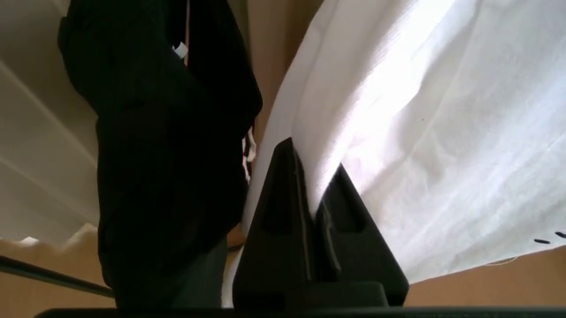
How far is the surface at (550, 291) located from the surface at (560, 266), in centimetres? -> 12.8 cm
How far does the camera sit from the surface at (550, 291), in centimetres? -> 107.3 cm
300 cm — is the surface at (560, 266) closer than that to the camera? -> Yes
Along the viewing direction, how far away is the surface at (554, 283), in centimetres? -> 109.1 cm
